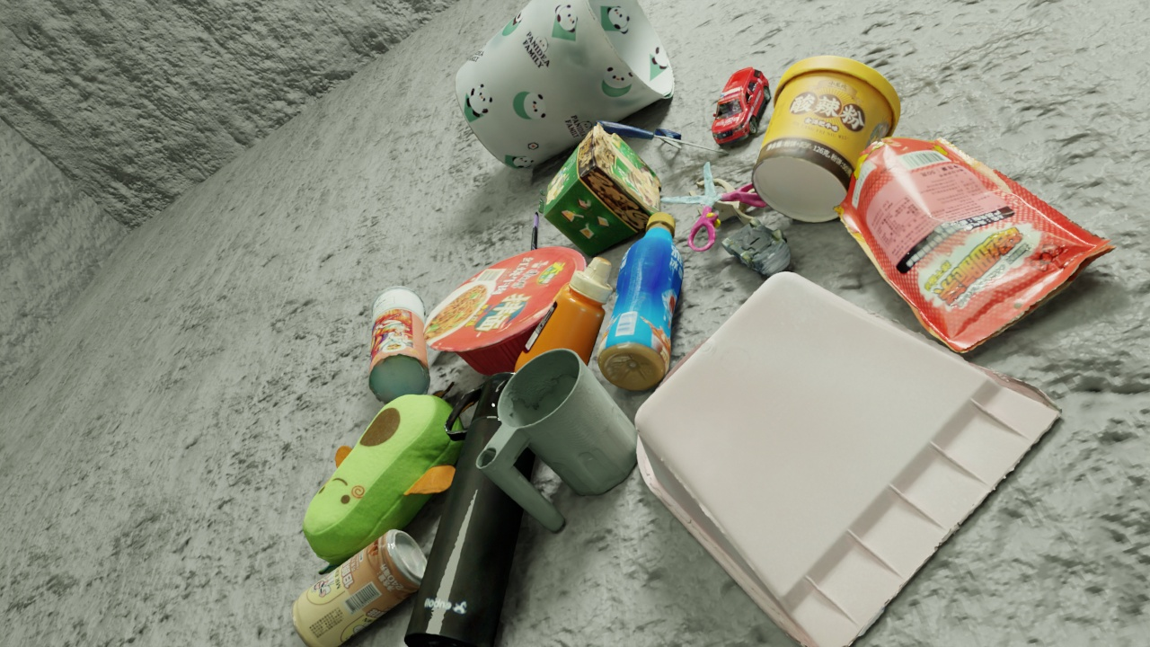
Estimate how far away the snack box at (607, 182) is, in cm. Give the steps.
Edges: (639, 155), (564, 235)
Real span across the line of sight: about 12.9 cm
Span in the image = sqrt((639 - 564)^2 + (235 - 155)^2) = 110 px
Focal length: about 820 px
Distance from the camera = focal length * real span / span in the image = 820 * 12.9 / 110 = 96.2 cm
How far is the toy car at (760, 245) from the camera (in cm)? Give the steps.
Edges: (737, 230), (786, 269)
Real span across the line of sight: about 5.9 cm
Span in the image = sqrt((786 - 737)^2 + (269 - 230)^2) = 63 px
Distance from the camera = focal length * real span / span in the image = 820 * 5.9 / 63 = 76.8 cm
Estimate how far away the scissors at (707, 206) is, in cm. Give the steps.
Edges: (688, 246), (757, 194)
Real span across the line of sight: about 8.8 cm
Span in the image = sqrt((757 - 688)^2 + (246 - 194)^2) = 86 px
Distance from the camera = focal length * real span / span in the image = 820 * 8.8 / 86 = 83.9 cm
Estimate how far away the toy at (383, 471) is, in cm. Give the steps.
Edges: (305, 538), (453, 405)
Real span across the line of sight: about 20.1 cm
Span in the image = sqrt((453 - 305)^2 + (538 - 405)^2) = 199 px
Distance from the camera = focal length * real span / span in the image = 820 * 20.1 / 199 = 82.8 cm
